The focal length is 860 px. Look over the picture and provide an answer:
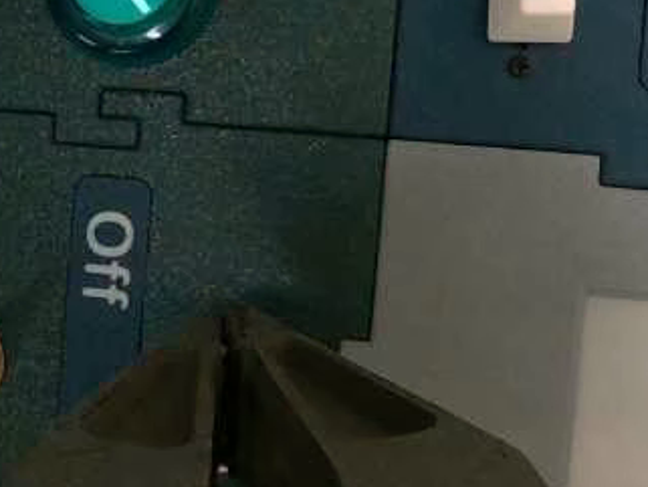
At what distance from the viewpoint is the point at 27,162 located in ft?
0.511

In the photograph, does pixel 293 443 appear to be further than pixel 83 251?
No

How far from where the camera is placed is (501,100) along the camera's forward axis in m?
0.157

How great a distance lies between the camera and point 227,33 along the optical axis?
0.507 ft

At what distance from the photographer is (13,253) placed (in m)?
0.157

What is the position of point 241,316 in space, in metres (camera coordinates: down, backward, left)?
(0.011, -0.134, 0.013)

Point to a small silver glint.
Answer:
[217,471]

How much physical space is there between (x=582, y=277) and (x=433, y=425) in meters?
0.074

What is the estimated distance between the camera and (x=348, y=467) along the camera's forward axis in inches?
3.35

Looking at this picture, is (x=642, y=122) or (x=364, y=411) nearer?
(x=364, y=411)

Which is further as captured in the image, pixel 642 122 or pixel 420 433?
pixel 642 122

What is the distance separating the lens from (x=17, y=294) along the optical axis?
6.21 inches

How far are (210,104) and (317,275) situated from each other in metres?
0.037

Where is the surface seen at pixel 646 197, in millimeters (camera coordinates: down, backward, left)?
(-8, -159, -54)

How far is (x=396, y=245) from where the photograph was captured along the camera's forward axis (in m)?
0.159

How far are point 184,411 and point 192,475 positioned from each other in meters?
0.015

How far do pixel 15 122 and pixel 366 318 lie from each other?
7.5 cm

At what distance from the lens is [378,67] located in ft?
0.511
